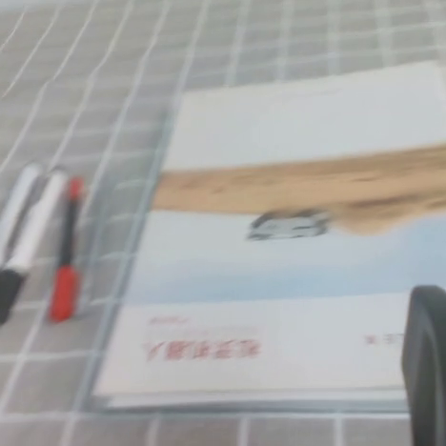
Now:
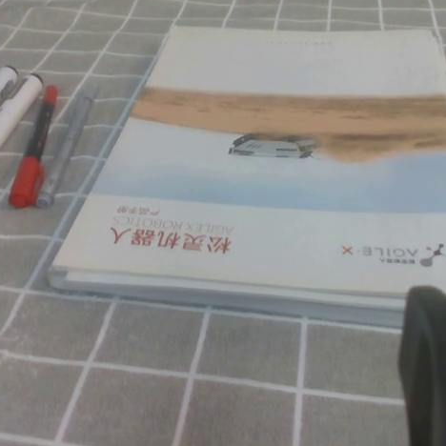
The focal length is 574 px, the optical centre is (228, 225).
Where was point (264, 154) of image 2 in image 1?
[281, 236]
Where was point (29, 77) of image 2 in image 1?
[51, 175]
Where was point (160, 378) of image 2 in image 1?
out of view
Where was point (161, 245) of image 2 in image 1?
[194, 356]
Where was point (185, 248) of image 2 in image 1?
[216, 357]
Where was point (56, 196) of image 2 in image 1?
[91, 304]
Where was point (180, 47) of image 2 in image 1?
[188, 117]
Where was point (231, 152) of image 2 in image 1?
[250, 238]
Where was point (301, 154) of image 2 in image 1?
[318, 231]
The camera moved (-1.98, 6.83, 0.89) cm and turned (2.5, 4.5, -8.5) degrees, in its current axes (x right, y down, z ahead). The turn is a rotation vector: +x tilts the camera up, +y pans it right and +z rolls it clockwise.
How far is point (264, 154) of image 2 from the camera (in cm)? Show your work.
Same point in image 1: (281, 236)
Lens distortion: small
Without the rotation = (281, 236) rotated by (-2.5, -4.5, 8.5) degrees = (232, 265)
Parallax in y = 265 - 154 = 111 px
Pixels from centre = 265 - 225 = 40 px
Depth = (focal length * move down - pixels from centre * move ahead) / parallax = (574 * 6.83 - 40 * 0.89) / 111 = (3920.42 - 35.6) / 111 = 3884.82 / 111 = 35.0 cm
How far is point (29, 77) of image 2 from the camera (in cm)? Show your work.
Same point in image 1: (51, 175)
Lens distortion: small
Without the rotation = (51, 175) rotated by (-2.5, -4.5, 8.5) degrees = (9, 169)
Parallax in y = 169 - 77 = 92 px
Pixels from centre = 169 - 225 = -56 px
Depth = (focal length * move down - pixels from centre * move ahead) / parallax = (574 * 6.83 - (-56) * 0.89) / 92 = (3920.42 - (-49.84)) / 92 = 3970.26 / 92 = 43.2 cm
